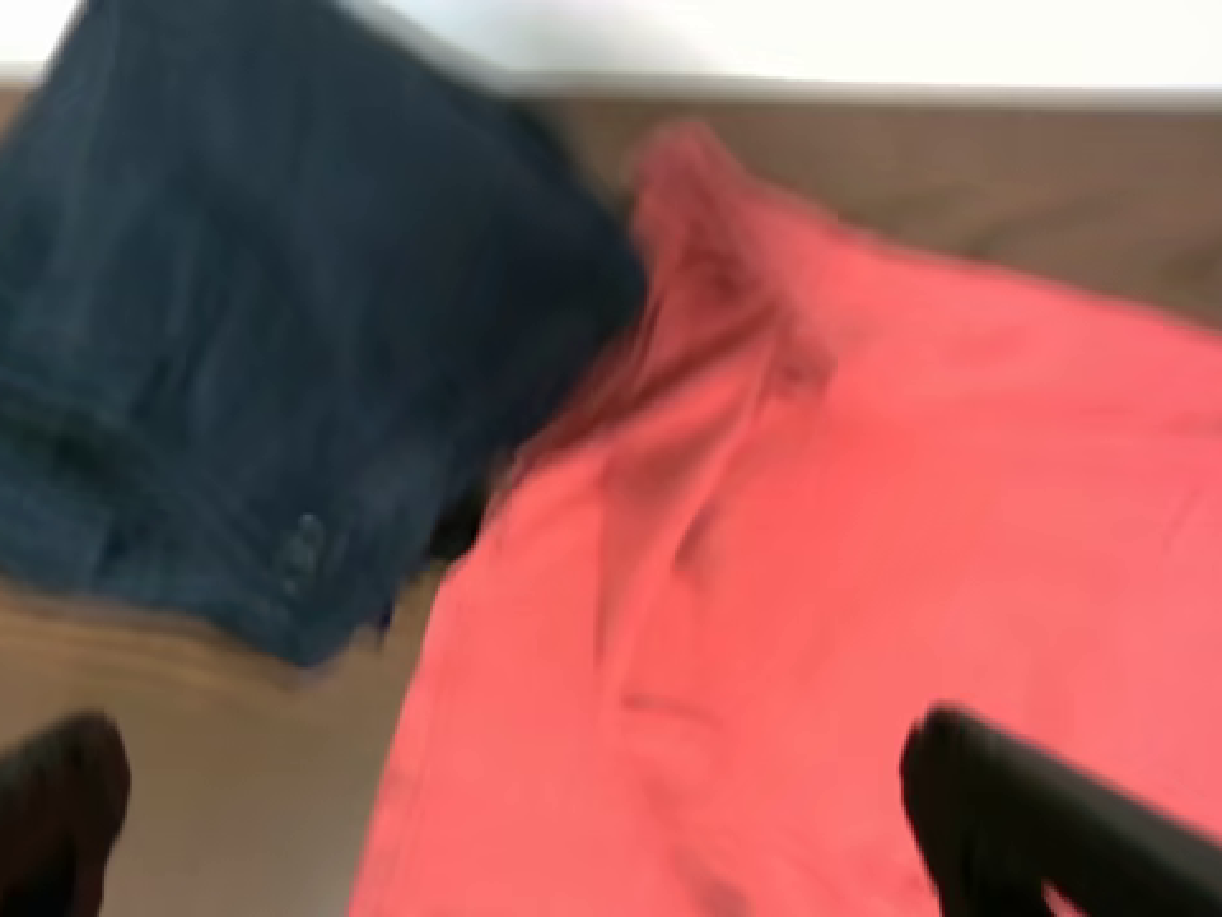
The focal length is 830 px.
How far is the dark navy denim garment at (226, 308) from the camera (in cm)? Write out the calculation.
Real span ≈ 26.9 cm
Edge pixels: (9, 576), (425, 65)
Span in the image = √((425 − 9)² + (576 − 65)²) = 659 px
Depth = focal length × real span ÷ span in the image = 830 × 26.9 ÷ 659 = 33.9 cm
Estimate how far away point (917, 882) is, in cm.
35.0
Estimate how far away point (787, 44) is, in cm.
43.5
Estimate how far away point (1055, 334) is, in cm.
41.4
